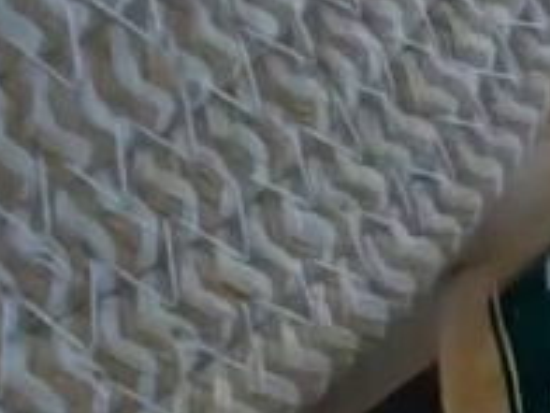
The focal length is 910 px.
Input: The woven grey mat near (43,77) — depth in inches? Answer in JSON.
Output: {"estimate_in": 3.1}
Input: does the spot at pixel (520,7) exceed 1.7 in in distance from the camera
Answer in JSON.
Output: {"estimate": true}
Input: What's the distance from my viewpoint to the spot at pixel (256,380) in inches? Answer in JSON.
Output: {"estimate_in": 3.5}
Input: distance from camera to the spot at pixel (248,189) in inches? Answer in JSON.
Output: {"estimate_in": 3.4}
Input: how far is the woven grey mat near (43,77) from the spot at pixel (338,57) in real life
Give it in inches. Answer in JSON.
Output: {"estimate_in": 1.0}
